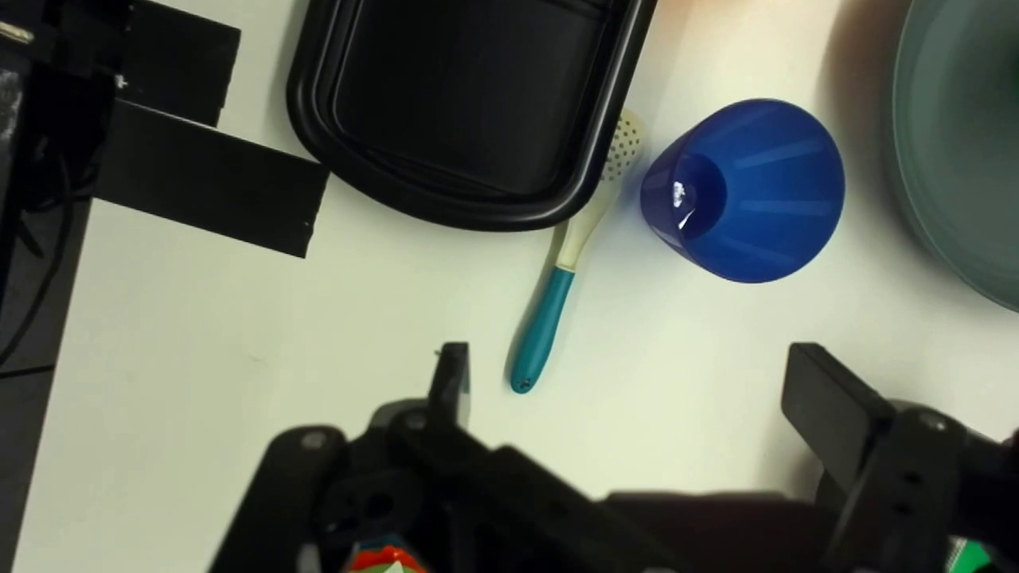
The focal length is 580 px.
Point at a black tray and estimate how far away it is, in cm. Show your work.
Position in the image: (469, 96)
Edges: (290, 115), (619, 115)
Span in pixels = 619 − 290 = 329 px
Real span ≈ 15.7 cm
Distance from the camera = focal length × real span ÷ span in pixels = 580 × 15.7 ÷ 329 = 27.7 cm
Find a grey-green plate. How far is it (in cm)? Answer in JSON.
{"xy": [966, 142], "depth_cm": 35.0}
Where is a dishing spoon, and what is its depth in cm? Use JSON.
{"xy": [544, 325], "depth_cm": 32.2}
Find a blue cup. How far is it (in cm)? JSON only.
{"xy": [765, 199], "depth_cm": 30.0}
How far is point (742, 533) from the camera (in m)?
0.09
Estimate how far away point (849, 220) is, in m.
0.35
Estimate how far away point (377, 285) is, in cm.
31.7
